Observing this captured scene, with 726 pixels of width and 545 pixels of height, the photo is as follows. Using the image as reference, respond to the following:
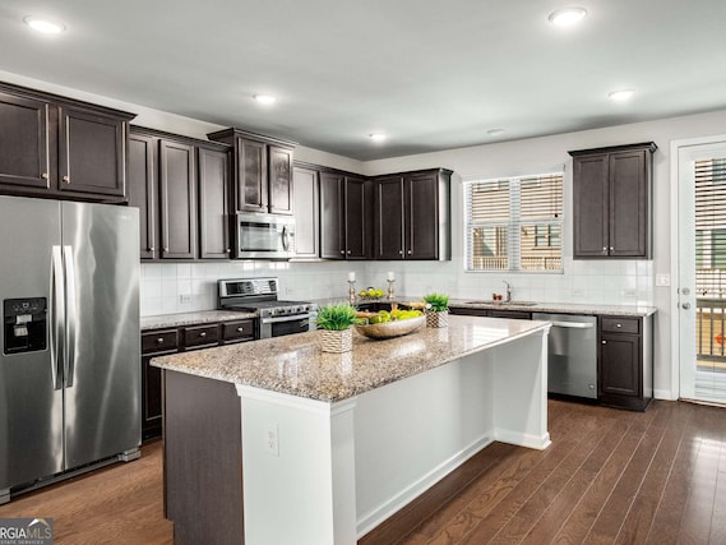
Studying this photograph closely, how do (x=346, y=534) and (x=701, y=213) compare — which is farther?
(x=701, y=213)

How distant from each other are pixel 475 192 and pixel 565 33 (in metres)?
3.17

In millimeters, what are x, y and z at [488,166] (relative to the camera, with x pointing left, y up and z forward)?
(-1421, 1203, 5933)

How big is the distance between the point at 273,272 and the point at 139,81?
2398 millimetres

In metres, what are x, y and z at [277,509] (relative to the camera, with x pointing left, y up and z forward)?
(0.33, -0.91, 2.04)

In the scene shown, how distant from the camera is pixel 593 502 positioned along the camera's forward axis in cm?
285

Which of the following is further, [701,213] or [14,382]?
[701,213]

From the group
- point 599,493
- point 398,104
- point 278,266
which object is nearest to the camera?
point 599,493

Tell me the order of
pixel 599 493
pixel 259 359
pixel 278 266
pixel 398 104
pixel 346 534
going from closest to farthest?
1. pixel 346 534
2. pixel 259 359
3. pixel 599 493
4. pixel 398 104
5. pixel 278 266

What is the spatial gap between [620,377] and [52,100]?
4844 mm

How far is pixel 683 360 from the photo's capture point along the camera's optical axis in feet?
15.7

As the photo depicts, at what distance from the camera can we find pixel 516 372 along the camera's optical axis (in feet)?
12.3

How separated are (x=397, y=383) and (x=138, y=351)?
192 cm

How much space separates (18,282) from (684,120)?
538 centimetres

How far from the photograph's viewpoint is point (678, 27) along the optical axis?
288 centimetres

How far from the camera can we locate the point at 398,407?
2.87 meters

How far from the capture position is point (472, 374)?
3.60 m

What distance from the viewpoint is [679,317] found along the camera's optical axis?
15.7ft

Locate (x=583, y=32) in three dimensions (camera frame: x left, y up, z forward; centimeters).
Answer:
(-126, 137, 297)

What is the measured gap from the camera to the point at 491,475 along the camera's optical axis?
323 centimetres

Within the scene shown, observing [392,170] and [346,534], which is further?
[392,170]

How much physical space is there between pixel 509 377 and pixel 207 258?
2.67 metres

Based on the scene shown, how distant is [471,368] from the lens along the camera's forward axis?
3.59m
